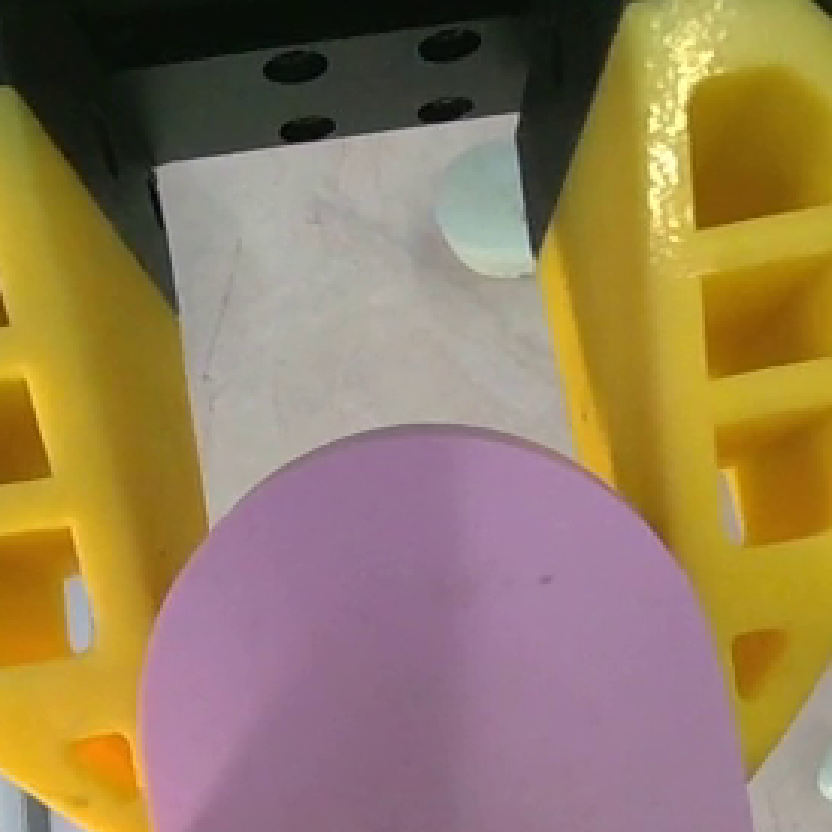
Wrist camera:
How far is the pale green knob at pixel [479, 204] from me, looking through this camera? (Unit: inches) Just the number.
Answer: 14.6
